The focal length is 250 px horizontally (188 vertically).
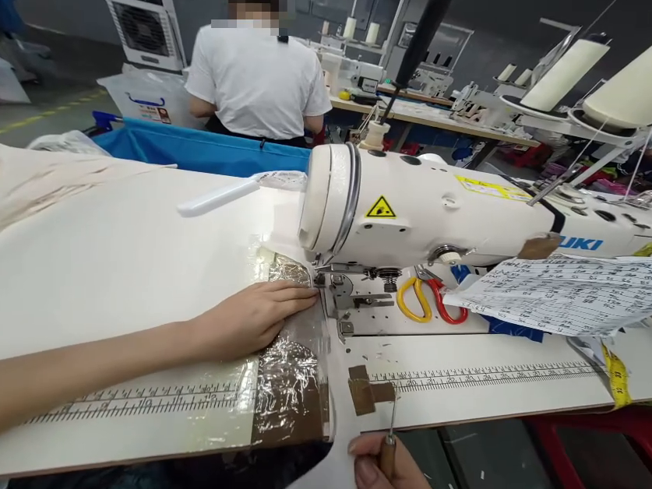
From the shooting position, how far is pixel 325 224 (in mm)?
166

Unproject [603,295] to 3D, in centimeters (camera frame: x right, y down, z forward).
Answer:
(29.6, 7.1, 24.3)

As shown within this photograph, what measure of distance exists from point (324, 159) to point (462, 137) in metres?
2.043

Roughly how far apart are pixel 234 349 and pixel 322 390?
0.105 meters

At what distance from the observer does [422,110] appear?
57.19 inches

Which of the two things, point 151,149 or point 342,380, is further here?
point 151,149

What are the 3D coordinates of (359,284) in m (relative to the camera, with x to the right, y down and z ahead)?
(0.052, 0.079, 0.371)

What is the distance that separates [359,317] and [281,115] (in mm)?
962

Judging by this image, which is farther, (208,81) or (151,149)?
(208,81)

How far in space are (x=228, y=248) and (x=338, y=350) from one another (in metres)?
0.237

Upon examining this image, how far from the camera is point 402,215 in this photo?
0.166 meters

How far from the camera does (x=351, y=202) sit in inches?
6.26

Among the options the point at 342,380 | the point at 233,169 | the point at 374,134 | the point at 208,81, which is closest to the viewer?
the point at 374,134

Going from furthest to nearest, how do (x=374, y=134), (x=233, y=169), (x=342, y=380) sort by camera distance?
(x=233, y=169), (x=342, y=380), (x=374, y=134)

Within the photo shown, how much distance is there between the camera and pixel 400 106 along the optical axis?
1349mm

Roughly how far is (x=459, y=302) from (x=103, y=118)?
3.222 ft

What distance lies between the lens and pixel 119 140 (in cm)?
70.8

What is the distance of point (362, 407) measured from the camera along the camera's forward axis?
250mm

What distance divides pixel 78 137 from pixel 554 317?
0.970 metres

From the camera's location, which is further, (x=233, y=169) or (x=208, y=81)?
(x=208, y=81)

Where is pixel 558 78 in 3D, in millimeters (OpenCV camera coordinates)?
(354, -336, 346)

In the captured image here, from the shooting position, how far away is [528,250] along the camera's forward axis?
7.65 inches

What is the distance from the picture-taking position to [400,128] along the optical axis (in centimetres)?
156.9
